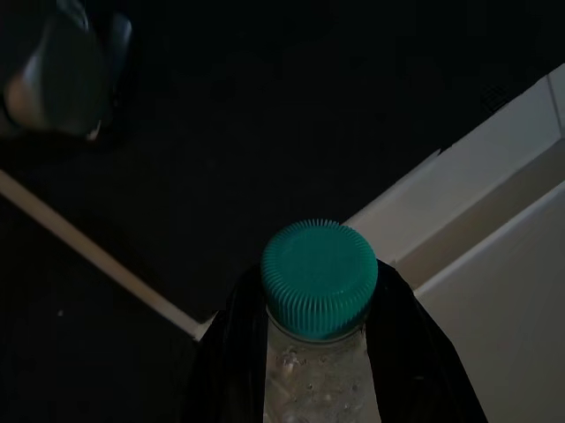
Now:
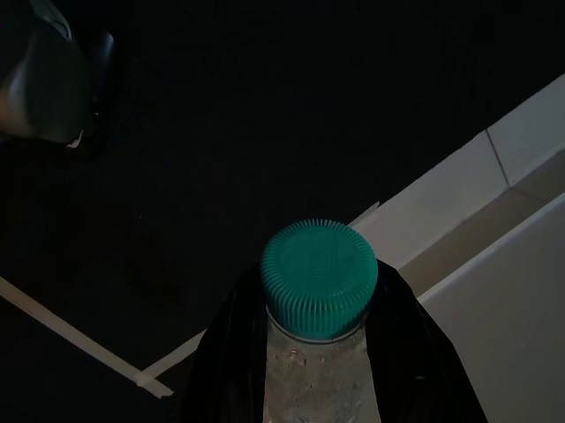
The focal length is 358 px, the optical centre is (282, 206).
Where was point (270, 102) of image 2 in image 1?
[343, 45]
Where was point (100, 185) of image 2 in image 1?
[172, 131]
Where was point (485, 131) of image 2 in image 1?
[546, 78]
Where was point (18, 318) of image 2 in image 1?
[86, 270]
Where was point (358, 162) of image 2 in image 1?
[424, 109]
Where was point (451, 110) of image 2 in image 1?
[516, 55]
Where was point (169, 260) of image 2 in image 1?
[237, 209]
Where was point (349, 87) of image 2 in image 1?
[419, 30]
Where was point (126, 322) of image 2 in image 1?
[192, 274]
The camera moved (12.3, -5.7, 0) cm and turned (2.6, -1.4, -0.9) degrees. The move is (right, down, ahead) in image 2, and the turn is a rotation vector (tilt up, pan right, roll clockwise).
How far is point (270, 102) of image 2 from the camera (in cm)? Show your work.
Same point in image 1: (343, 45)
Lens distortion: small
Corrected for the turn = (343, 45) rotated by (-2.6, 1.4, 0.9) degrees = (353, 65)
Disparity in x = 353 - 270 = 83 px
Pixels from centre = 353 - 282 = 71 px
Depth = (focal length × move right - pixels from centre × move ahead) / disparity = (358 × 12.3 - 71 × 0) / 83 = (4403.4 - 0) / 83 = 4403.4 / 83 = 53.1 cm
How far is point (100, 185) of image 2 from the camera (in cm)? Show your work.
Same point in image 1: (172, 131)
Lens distortion: small
Corrected for the turn = (172, 131) rotated by (-2.6, 1.4, 0.9) degrees = (183, 147)
Disparity in x = 183 - 100 = 83 px
Pixels from centre = 183 - 282 = -99 px
Depth = (focal length × move right - pixels from centre × move ahead) / disparity = (358 × 12.3 - (-99) × 0) / 83 = (4403.4 - 0) / 83 = 4403.4 / 83 = 53.1 cm
